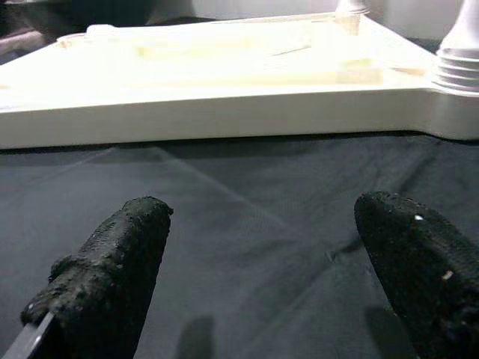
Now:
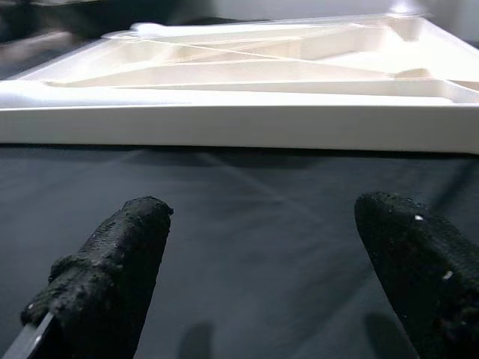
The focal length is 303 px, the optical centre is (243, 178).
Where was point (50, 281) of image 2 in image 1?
on the gripper
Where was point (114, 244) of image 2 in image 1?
on the gripper
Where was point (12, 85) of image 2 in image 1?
out of view
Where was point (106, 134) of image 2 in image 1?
[59, 137]
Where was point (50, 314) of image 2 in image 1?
on the gripper
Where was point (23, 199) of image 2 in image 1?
out of view
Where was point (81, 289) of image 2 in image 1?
on the gripper
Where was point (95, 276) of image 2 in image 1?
on the gripper
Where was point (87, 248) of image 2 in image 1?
on the gripper
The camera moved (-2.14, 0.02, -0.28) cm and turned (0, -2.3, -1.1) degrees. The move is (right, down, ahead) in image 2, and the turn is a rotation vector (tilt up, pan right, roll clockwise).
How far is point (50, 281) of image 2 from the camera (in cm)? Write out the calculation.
Same point in image 1: it moves with the camera, so can't triangulate
Depth ≈ 6.1 cm
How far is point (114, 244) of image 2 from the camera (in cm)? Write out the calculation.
Same point in image 1: it moves with the camera, so can't triangulate
Depth ≈ 6.6 cm
